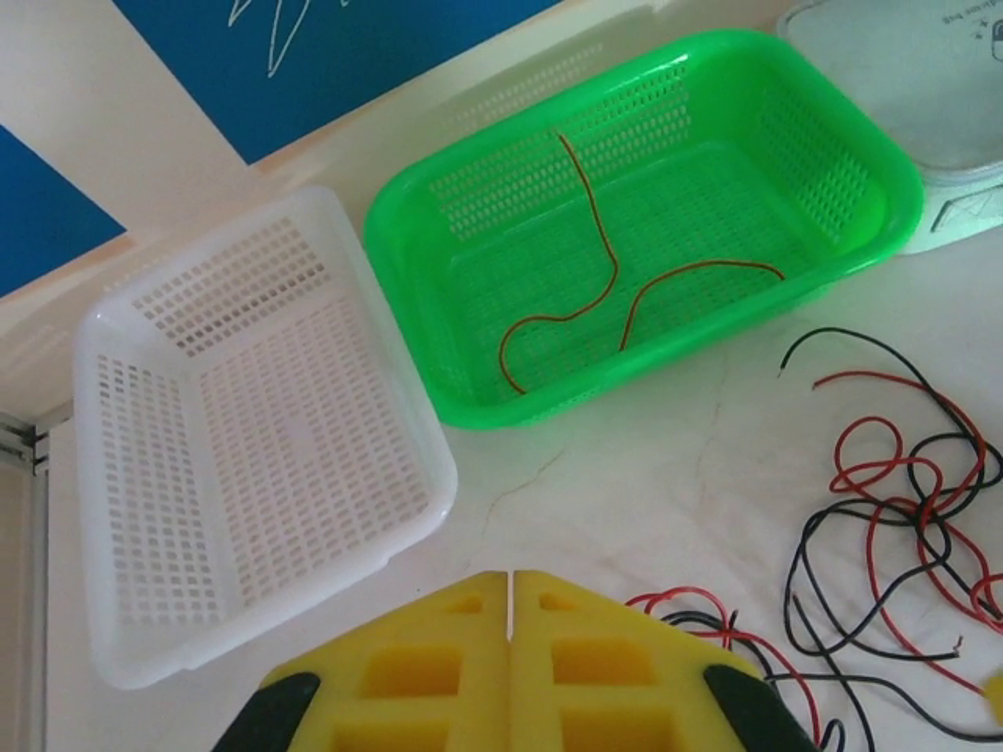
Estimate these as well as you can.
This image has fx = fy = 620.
### Can the hand, opened 90 cm, get around the green plastic basket?
Yes.

### What's the length of the vector from the blue wall poster seen at 273,69 to the green plastic basket seen at 718,149?
39.4 cm.

